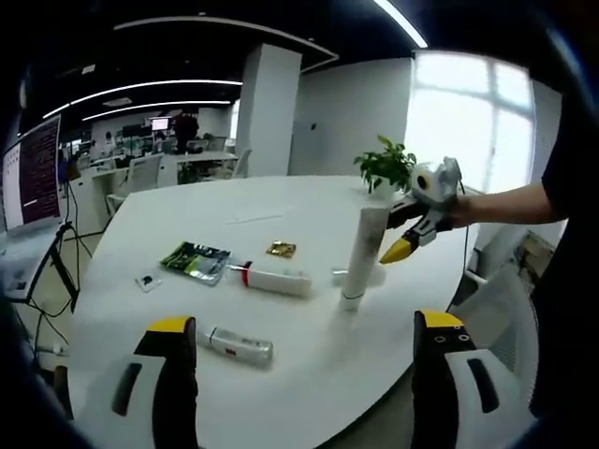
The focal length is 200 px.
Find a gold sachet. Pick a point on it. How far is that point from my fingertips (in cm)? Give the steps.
Where the fingertips would meet: pixel (299, 300), depth ≈ 12.4 cm
Gold sachet: pixel (280, 249), depth ≈ 49.2 cm
Forward = object depth - fingertip depth = 49.2 - 12.4 = 36.8 cm
Right of the fingertips ≈ -5.6 cm
Down from the fingertips ≈ 1.2 cm
Distance = √(forward² + right² + down²) = √(36.8² + (-5.6)² + 1.2²) = 37.2 cm
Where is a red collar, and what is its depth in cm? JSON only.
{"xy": [245, 274], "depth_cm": 34.6}
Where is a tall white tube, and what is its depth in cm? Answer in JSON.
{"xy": [359, 254], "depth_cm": 27.8}
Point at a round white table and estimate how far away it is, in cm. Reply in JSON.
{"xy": [309, 196], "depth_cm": 94.4}
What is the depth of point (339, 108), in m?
2.972
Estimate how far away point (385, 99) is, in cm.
229.1
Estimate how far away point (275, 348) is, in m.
0.244
